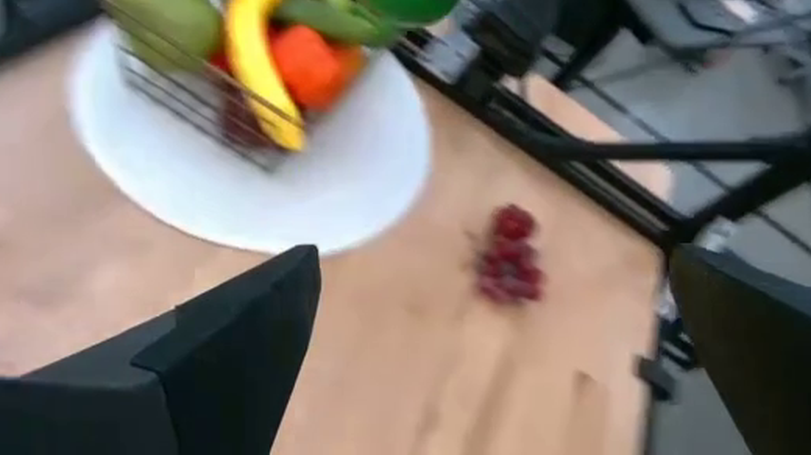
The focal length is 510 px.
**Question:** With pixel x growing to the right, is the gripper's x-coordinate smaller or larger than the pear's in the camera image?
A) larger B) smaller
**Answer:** A

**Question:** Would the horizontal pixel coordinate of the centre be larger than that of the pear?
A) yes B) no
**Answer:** A

